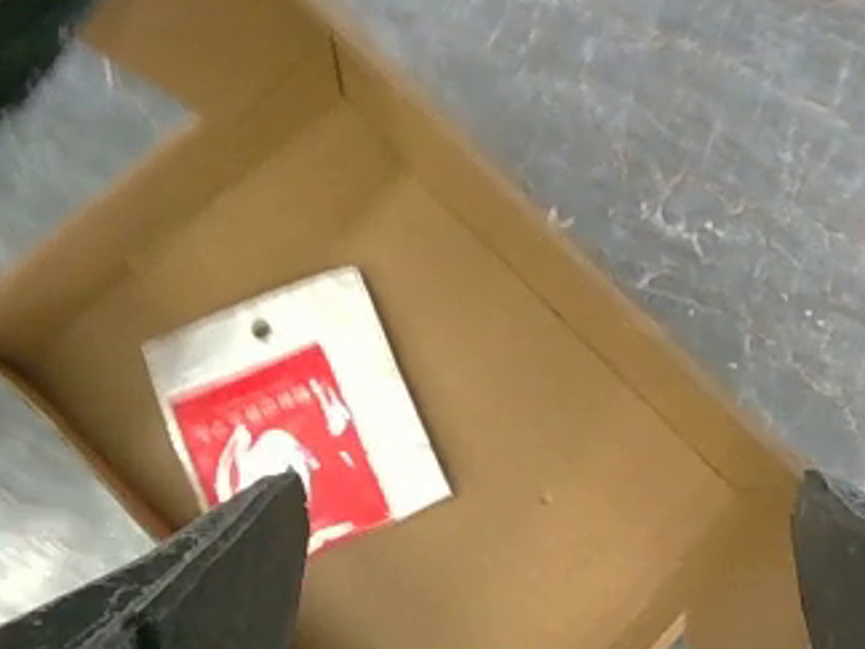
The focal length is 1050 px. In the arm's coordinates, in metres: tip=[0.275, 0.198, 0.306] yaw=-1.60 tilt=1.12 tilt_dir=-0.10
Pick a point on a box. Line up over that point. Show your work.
Box: pixel (473, 634)
Where the gripper would land: (446, 577)
Error right in the picture ≈ 0.012 m
Error up in the picture ≈ -0.023 m
Picture right, in the arm's axes = (cos(yaw), sin(yaw)) = (cos(-1.60), sin(-1.60)) = (-0.029, -1.000)
Picture up, in the arm's axes = (-sin(yaw), cos(yaw)) = (1.000, -0.029)
Move = error right * picture right + error up * picture up = 0.012 * (-0.029, -1.000) + (-0.023) * (1.000, -0.029) = (-0.023, -0.011) m
New position = tip + move = (0.275, 0.198) + (-0.023, -0.011) = (0.252, 0.187) m
Length of the move = sqrt((-0.023)^2 + (-0.011)^2) = 0.025 m
Lined up already (within 0.02 m)? 0.025 >= 0.02, so no
